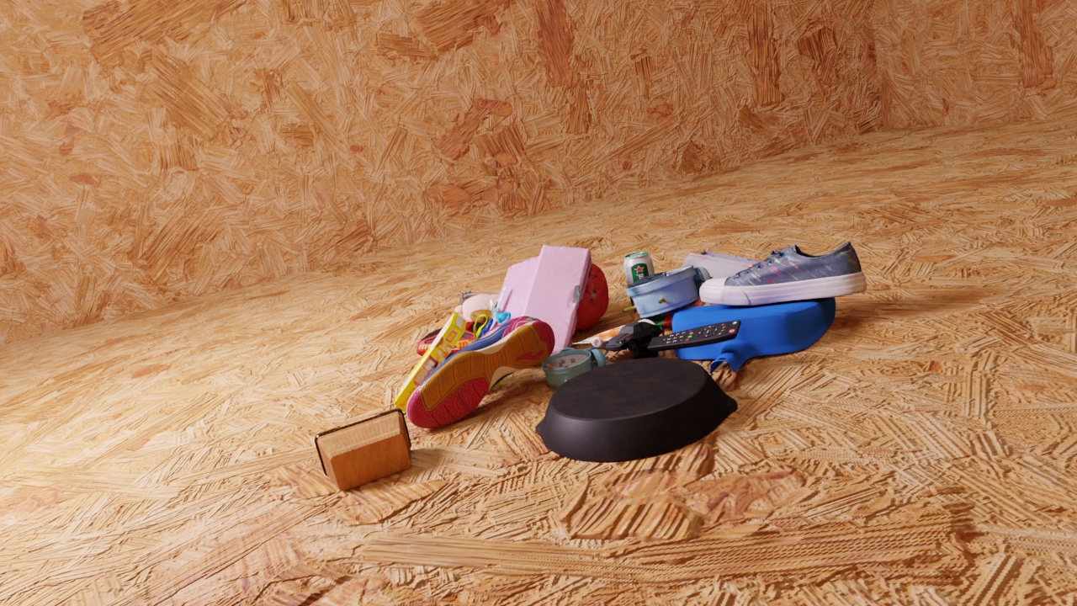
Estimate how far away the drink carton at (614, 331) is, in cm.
117.2
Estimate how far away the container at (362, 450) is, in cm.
94.8
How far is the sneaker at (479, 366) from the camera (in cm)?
110.4
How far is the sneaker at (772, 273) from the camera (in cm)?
113.2
